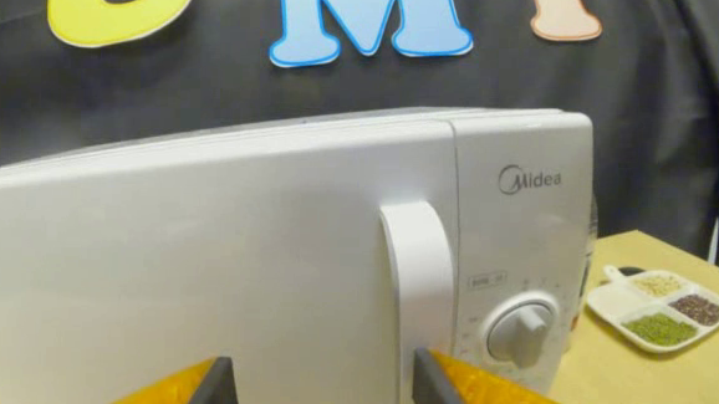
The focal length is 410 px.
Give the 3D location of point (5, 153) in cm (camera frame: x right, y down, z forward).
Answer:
(-62.9, -9.1, 49.9)

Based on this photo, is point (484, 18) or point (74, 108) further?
point (484, 18)

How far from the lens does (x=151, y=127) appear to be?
57.4 centimetres

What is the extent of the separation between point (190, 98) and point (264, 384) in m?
0.545

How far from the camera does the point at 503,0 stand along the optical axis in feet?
2.156

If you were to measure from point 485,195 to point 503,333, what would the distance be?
0.296ft

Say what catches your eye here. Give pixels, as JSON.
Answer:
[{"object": "divided food dish", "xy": [658, 311]}]

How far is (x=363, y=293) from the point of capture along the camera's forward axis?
0.185 meters

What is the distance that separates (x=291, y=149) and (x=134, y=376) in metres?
0.174

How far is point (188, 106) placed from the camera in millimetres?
587

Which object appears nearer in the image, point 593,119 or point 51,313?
point 51,313

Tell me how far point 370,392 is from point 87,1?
0.792 m

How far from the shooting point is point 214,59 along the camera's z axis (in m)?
0.587

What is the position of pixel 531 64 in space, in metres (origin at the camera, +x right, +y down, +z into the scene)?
(0.339, -0.294, 0.676)

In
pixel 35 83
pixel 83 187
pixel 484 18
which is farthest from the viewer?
pixel 484 18

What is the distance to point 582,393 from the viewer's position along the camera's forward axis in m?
0.303

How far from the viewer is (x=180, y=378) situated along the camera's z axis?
0.400ft

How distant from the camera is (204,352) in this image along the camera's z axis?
0.184 meters
